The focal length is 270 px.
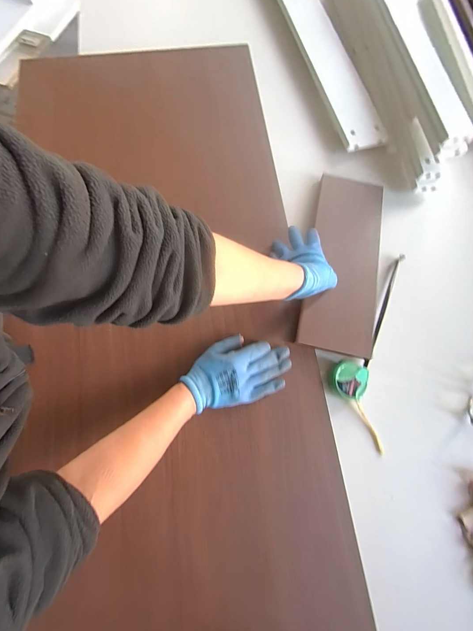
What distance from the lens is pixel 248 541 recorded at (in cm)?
46.5

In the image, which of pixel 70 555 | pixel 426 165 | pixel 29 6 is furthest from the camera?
pixel 29 6

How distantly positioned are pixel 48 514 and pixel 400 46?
108.2 cm

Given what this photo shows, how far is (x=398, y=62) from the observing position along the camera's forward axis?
0.643m

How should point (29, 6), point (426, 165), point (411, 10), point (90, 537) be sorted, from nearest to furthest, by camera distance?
point (90, 537) < point (426, 165) < point (411, 10) < point (29, 6)

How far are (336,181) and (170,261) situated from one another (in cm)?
55.0

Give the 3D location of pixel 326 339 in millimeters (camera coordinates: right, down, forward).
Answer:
(180, 48, 537)

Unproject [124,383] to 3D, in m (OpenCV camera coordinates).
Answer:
(-0.200, 0.121, 0.476)

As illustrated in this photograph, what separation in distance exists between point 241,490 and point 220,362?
252mm

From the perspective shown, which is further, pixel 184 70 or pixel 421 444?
pixel 184 70

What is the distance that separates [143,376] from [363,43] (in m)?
1.017

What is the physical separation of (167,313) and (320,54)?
0.929 m

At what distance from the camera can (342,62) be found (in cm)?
72.6

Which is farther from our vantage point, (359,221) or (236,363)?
(359,221)

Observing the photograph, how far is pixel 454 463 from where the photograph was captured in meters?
0.486

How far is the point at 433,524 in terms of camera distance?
46.8 centimetres

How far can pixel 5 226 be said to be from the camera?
146 millimetres

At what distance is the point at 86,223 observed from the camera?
16.5 cm

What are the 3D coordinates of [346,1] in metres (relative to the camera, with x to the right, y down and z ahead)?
(0.324, -0.924, 0.795)

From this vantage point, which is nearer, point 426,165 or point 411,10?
point 426,165

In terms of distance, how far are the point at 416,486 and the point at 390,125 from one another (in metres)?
0.803

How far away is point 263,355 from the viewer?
47.2 centimetres

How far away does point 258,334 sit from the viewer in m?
0.522
